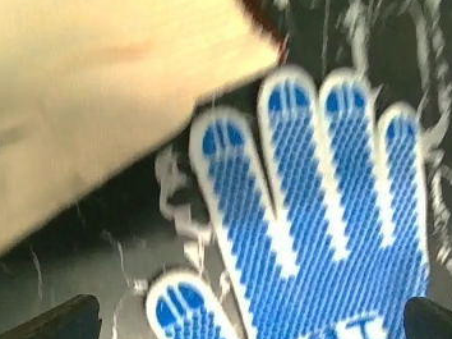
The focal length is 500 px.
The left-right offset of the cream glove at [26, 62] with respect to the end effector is 3.2 inches left.
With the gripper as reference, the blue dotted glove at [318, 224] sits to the right.
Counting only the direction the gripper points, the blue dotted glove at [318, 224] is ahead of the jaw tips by 3.0 inches.
